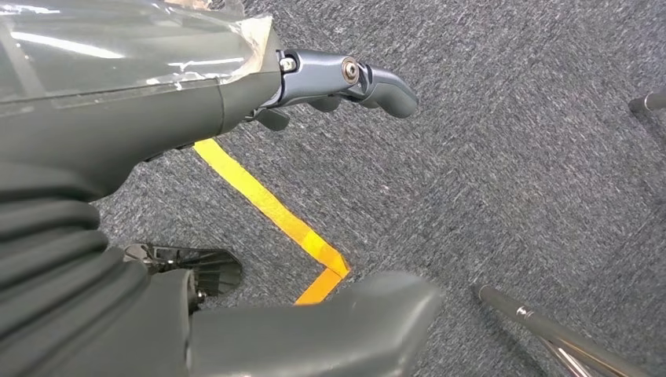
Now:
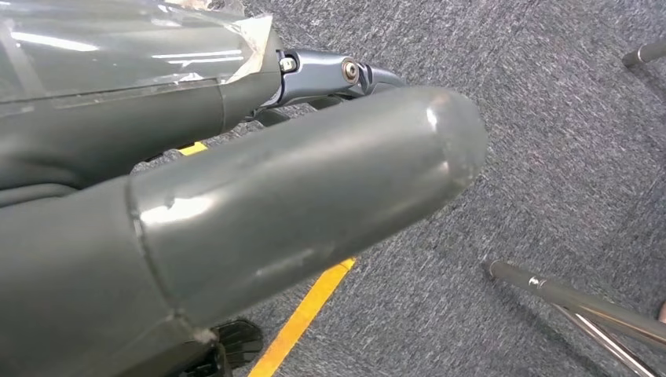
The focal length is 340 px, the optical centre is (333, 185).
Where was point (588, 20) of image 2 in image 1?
[602, 61]
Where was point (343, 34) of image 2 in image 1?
[365, 45]
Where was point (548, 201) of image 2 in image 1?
[542, 232]
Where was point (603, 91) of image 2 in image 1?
[607, 132]
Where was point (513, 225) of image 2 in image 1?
[505, 252]
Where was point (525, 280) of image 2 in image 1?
[511, 308]
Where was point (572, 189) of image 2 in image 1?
[566, 223]
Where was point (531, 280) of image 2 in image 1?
[519, 310]
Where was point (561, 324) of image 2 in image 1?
[539, 352]
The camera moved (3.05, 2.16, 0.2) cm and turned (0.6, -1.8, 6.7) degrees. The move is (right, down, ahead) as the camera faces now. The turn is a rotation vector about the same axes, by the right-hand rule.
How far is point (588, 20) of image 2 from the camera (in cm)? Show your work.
Same point in image 1: (602, 61)
Lens distortion: small
Corrected for the turn = (602, 61) rotated by (-0.6, 1.8, -6.7) degrees = (602, 30)
Shift in x = 602 − 588 = 14 px
Pixels from centre = 602 − 333 = 269 px
Depth = (focal length × move right − pixels from centre × move ahead) / shift = (340 × 3.05 − 269 × 0.2) / 14 = (1037 − 53.8) / 14 = 983.2 / 14 = 70.2 cm
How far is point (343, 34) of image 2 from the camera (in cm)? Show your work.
Same point in image 1: (365, 45)
Lens distortion: small
Corrected for the turn = (365, 45) rotated by (-0.6, 1.8, -6.7) degrees = (359, 45)
Shift in x = 359 − 343 = 16 px
Pixels from centre = 359 − 333 = 26 px
Depth = (focal length × move right − pixels from centre × move ahead) / shift = (340 × 3.05 − 26 × 0.2) / 16 = (1037 − 5.2) / 16 = 1031.8 / 16 = 64.5 cm
